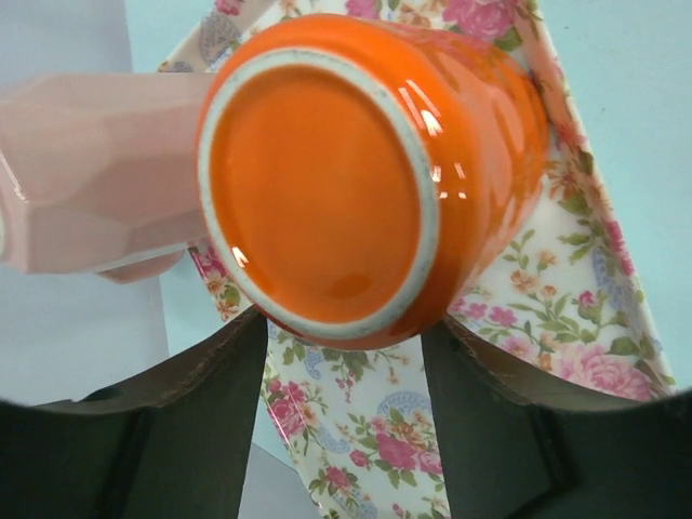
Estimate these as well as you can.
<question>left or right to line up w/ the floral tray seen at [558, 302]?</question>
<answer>right</answer>
